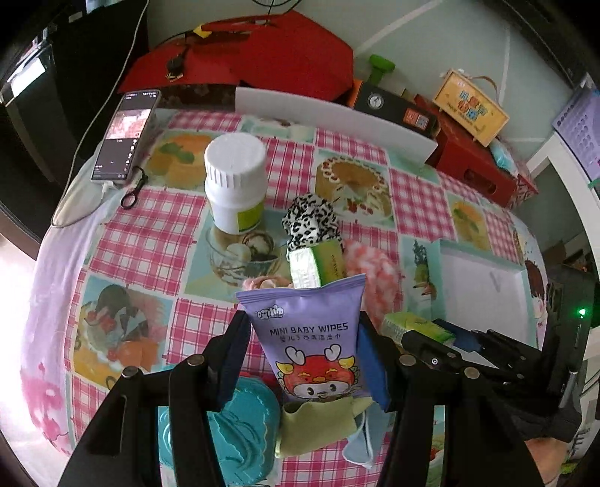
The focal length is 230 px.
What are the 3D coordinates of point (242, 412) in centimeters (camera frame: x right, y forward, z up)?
(-3.2, 10.8, -8.9)

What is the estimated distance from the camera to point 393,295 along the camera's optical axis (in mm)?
220

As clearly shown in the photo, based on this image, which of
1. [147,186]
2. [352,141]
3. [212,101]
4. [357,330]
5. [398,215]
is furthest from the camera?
[212,101]

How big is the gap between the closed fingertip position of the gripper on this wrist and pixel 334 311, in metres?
0.03

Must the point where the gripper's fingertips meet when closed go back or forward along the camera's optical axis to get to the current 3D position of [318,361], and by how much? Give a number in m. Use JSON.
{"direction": "back", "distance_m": 0.020}

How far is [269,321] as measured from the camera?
0.362 feet

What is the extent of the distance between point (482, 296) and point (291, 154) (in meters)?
0.36

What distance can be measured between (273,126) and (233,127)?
62 millimetres

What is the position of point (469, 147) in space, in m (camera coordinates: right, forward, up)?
(0.425, 0.406, 0.275)

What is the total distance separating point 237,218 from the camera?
20.5 cm

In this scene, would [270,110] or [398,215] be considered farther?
[270,110]

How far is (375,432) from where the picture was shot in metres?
0.15

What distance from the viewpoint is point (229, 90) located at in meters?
0.42

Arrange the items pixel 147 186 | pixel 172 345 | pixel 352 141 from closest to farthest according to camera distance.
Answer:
1. pixel 172 345
2. pixel 147 186
3. pixel 352 141

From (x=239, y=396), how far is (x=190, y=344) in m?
0.10

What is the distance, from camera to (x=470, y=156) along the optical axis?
15.78 inches

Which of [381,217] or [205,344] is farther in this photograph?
[381,217]

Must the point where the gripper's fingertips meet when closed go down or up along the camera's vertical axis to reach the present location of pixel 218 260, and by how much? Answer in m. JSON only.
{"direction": "up", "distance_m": 0.032}

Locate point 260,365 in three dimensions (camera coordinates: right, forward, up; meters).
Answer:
(-0.036, 0.195, -0.100)

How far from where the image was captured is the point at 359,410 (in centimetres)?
15.0

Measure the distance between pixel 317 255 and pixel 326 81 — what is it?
1.068ft

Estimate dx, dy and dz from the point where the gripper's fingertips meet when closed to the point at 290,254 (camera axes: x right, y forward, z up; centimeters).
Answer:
(-0.6, 4.4, 3.7)

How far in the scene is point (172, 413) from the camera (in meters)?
0.05

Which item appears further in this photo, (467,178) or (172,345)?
(467,178)

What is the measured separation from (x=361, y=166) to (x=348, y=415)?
318 mm

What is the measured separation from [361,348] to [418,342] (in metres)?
0.09

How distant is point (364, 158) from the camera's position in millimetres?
328
